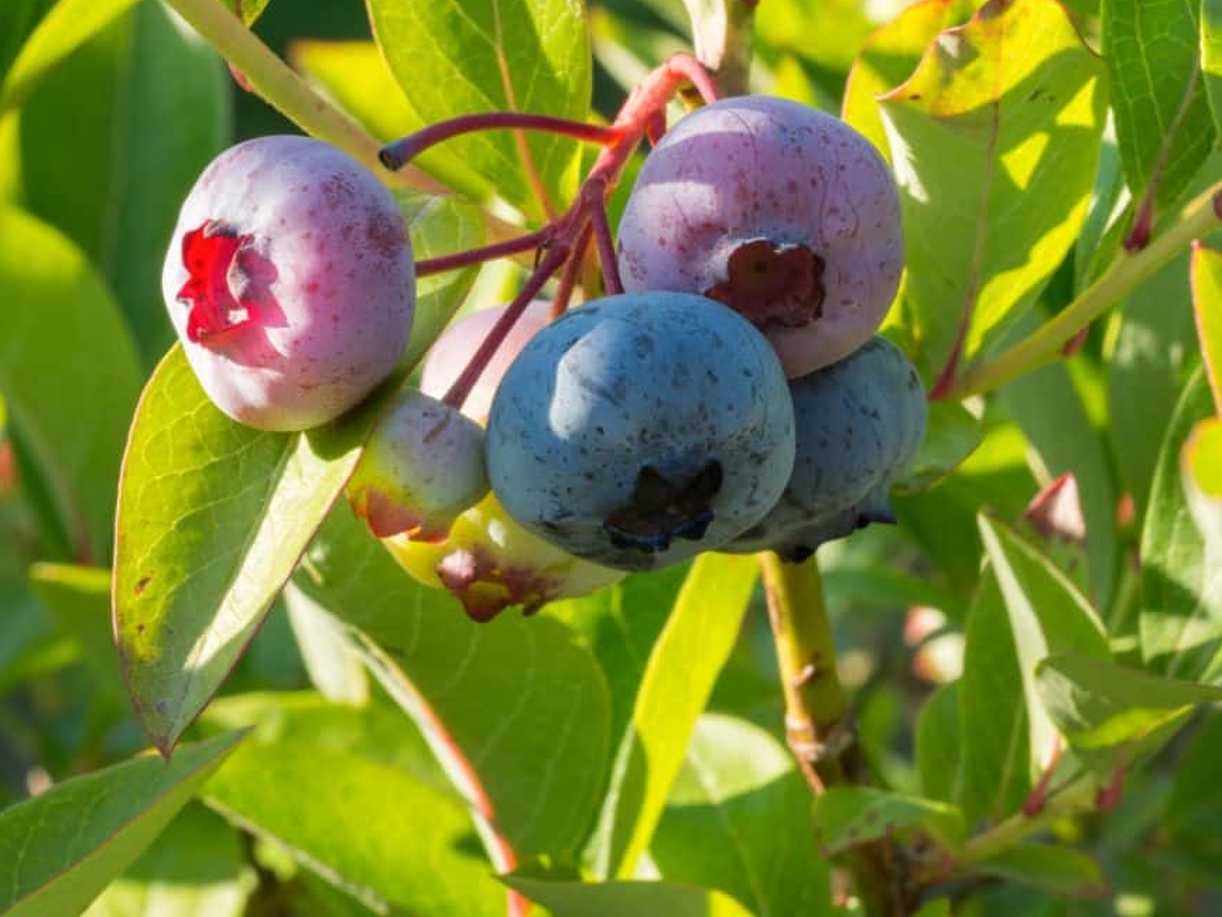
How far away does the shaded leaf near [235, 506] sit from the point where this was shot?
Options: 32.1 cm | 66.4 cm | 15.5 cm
15.5 cm
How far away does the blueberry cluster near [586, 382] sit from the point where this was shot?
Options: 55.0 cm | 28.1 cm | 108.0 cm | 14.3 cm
14.3 cm
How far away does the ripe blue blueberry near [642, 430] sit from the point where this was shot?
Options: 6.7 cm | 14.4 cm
14.4 cm
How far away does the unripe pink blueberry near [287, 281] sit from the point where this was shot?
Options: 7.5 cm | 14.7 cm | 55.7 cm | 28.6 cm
14.7 cm
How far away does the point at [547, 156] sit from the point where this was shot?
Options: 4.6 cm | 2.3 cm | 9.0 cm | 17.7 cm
17.7 cm
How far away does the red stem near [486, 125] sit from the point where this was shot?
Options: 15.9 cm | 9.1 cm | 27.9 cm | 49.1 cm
15.9 cm
